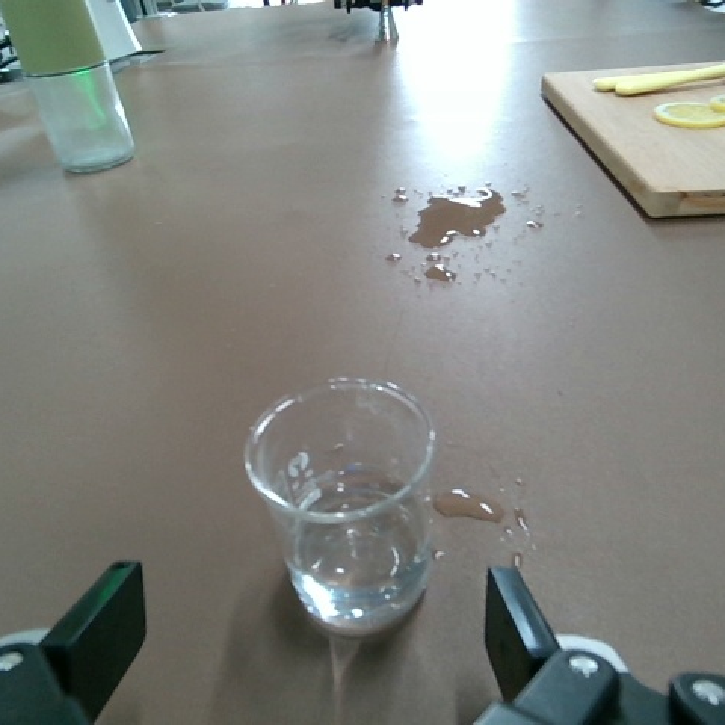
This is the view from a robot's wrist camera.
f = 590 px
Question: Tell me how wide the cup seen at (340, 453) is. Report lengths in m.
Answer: approximately 0.054 meters

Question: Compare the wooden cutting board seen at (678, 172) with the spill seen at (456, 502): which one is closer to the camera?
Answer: the spill

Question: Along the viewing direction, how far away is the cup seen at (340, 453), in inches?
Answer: approximately 9.0 inches

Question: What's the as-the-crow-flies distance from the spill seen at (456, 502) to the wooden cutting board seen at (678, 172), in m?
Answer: approximately 0.295 meters

